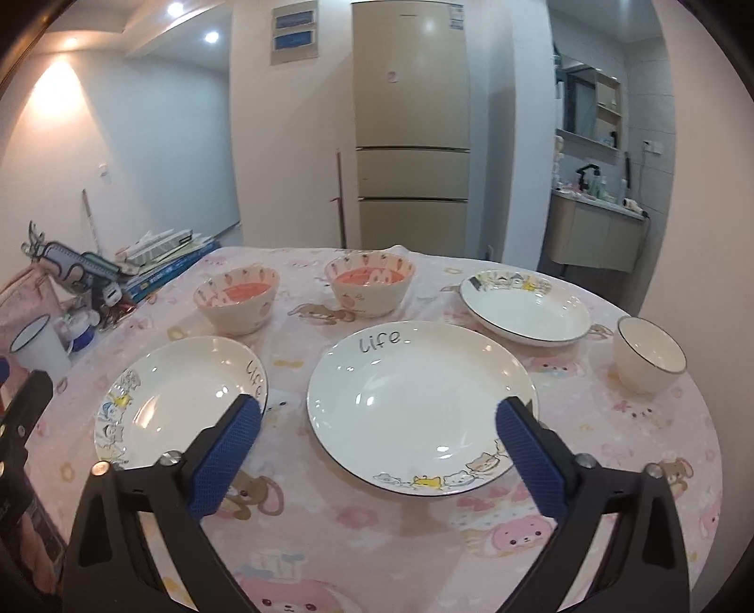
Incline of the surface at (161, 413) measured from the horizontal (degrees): 2°
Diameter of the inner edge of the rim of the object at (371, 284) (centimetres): 11 cm
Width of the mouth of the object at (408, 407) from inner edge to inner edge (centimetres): 19 cm
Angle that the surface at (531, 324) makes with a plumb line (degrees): 89°
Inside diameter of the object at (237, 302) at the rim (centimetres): 12 cm
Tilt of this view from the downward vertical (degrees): 59°
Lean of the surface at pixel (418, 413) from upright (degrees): 89°
